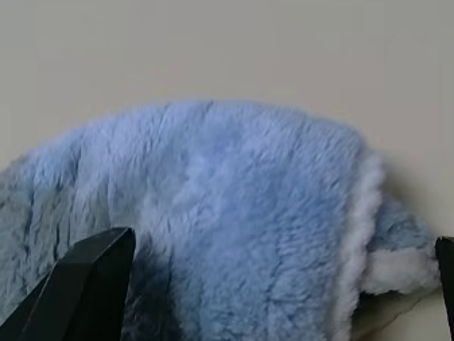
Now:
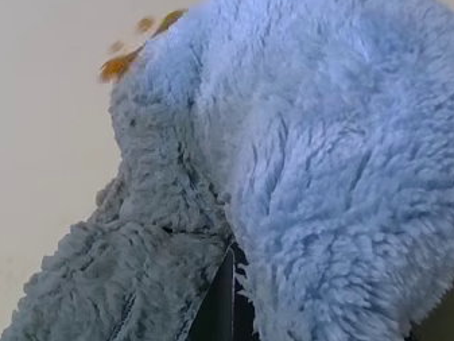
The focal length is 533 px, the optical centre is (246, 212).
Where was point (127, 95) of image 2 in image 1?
moved
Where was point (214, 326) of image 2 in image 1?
on the gripper
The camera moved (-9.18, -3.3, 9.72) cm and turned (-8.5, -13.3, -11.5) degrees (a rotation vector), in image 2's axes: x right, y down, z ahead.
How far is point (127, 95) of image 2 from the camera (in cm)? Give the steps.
Same point in image 1: it moved, so can't triangulate
Depth ~ 11.8 cm
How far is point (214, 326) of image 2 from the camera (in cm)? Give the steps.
Same point in image 1: it moves with the camera, so can't triangulate
Depth ~ 9.0 cm
